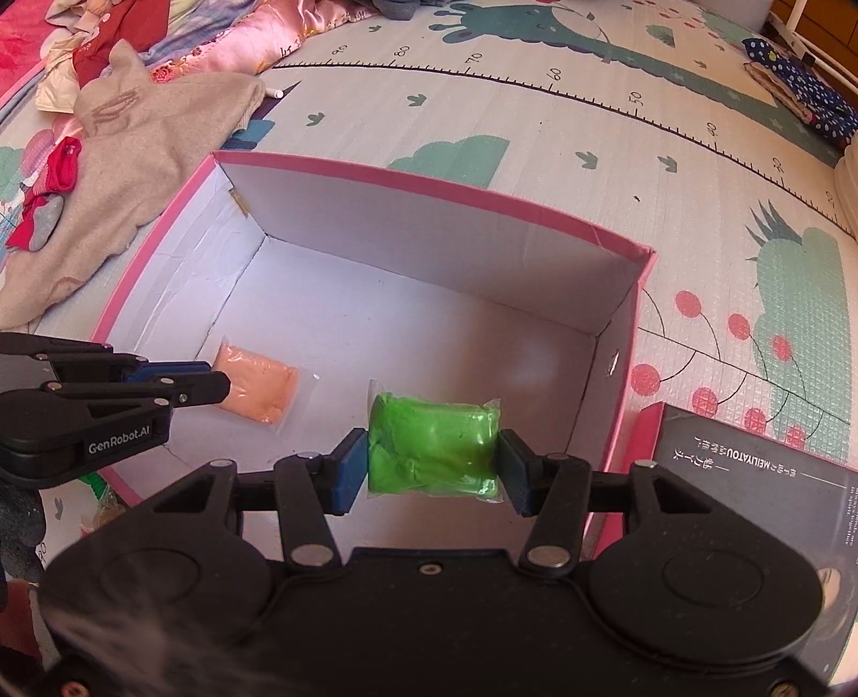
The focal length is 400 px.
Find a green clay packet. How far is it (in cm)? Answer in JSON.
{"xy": [432, 445], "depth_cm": 13.6}
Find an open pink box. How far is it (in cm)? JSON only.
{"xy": [445, 199], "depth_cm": 19.5}
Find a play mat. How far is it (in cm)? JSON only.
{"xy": [537, 134], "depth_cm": 34.2}
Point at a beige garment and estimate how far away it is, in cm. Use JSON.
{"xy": [134, 150], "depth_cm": 33.0}
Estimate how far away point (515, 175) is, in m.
0.32
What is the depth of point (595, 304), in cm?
22.3
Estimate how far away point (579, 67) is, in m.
0.39
